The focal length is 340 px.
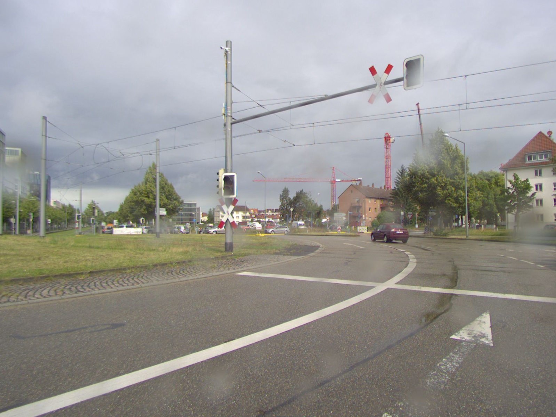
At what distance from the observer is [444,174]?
3725cm

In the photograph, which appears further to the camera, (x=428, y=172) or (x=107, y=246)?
(x=428, y=172)

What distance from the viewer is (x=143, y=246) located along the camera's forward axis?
50.0 ft

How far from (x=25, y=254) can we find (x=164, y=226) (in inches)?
1526

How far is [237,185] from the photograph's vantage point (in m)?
14.2

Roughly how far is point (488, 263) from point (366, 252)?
4.81 metres

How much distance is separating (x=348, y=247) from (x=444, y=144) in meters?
27.9

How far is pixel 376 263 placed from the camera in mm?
11256

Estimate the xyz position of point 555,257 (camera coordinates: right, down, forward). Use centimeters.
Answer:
(829, 140, 1002)

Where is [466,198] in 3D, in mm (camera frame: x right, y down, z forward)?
(20400, -1064, 36410)

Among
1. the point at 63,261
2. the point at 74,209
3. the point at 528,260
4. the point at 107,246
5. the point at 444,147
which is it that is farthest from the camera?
the point at 74,209

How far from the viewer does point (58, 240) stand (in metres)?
20.2

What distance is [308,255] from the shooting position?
1362 cm

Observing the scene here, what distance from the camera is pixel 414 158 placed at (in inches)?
1591

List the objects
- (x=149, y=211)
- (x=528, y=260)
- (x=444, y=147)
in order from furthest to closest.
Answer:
(x=149, y=211) > (x=444, y=147) > (x=528, y=260)

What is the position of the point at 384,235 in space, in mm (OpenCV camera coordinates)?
(7858, 1915, 25013)

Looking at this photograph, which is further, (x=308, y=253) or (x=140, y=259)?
(x=308, y=253)

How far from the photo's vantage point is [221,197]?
1448cm

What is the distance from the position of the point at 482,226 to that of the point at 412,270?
40679 mm

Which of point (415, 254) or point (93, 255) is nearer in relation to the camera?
point (93, 255)

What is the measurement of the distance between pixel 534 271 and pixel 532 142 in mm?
71197

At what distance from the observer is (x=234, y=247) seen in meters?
16.1

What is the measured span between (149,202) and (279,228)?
110 ft
